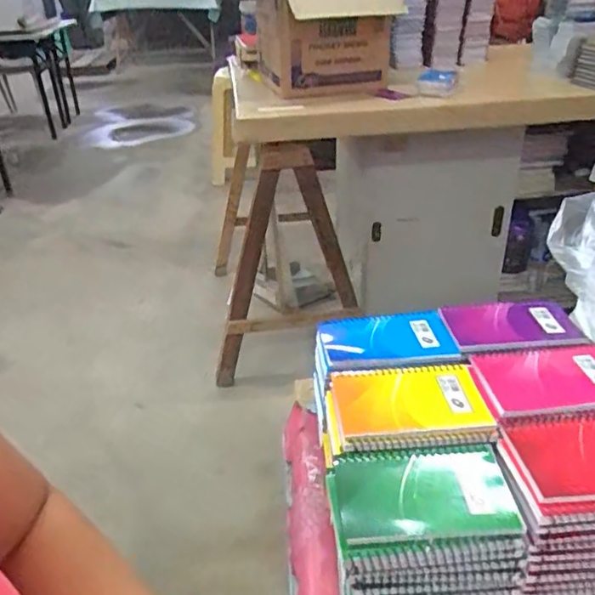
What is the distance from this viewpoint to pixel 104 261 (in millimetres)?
2467

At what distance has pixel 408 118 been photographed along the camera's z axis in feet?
4.58

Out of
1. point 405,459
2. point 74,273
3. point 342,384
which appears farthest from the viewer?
point 74,273

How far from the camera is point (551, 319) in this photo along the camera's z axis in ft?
2.04

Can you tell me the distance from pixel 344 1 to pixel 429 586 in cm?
115.8

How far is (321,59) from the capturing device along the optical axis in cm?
146.7

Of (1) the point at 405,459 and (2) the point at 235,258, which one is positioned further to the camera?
(2) the point at 235,258

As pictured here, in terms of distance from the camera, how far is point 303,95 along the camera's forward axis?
4.897 ft

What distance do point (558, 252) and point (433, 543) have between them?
0.35 metres

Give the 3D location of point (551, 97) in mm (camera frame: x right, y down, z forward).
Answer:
(638, -503, 1474)

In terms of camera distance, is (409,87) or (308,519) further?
(409,87)

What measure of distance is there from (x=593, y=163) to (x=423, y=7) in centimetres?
68.3

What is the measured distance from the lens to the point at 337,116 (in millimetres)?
1449

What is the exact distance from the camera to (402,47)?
1.75 meters

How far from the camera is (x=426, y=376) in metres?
0.56

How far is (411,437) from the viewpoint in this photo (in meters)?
0.49

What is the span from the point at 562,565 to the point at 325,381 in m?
0.25

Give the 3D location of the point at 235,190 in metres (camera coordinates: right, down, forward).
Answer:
(-0.243, -0.415, 2.284)

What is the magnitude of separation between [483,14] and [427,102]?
1.660 ft

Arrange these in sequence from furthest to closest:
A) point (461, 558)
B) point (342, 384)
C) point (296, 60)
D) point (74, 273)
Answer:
point (74, 273)
point (296, 60)
point (342, 384)
point (461, 558)

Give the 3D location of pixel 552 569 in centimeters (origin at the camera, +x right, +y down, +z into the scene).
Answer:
(19.9, 21.2, 45.7)

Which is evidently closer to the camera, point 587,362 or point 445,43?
point 587,362

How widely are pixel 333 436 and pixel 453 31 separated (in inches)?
59.39
